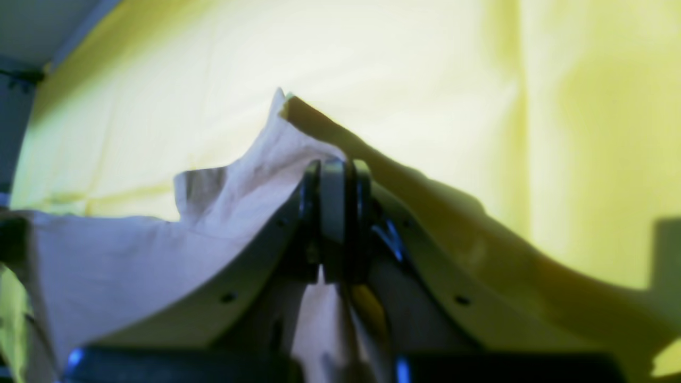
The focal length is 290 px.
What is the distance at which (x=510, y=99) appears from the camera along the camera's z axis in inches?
5.10

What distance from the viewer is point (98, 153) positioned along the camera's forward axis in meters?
0.389

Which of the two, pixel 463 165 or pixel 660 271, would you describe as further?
pixel 463 165

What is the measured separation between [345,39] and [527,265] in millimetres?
165

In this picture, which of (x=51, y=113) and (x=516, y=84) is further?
(x=51, y=113)

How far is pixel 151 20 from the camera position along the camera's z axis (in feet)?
1.230

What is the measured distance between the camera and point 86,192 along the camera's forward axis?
38.5 centimetres

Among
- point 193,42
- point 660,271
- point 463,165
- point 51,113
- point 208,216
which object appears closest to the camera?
point 660,271

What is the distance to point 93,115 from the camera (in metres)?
0.429

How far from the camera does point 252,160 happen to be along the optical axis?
0.189 metres

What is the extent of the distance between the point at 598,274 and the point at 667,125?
58 mm

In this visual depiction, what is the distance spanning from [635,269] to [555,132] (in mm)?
57

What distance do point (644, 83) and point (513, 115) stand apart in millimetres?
43

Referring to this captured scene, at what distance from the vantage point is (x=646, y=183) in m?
0.101

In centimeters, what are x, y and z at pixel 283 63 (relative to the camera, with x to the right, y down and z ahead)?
(-4.3, -9.6, 21.7)

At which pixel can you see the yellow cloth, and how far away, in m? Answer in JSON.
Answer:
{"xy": [585, 132], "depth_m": 0.113}

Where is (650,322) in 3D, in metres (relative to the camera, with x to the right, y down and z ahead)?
(0.103, 0.043, 0.095)

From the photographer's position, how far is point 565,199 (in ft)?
0.371
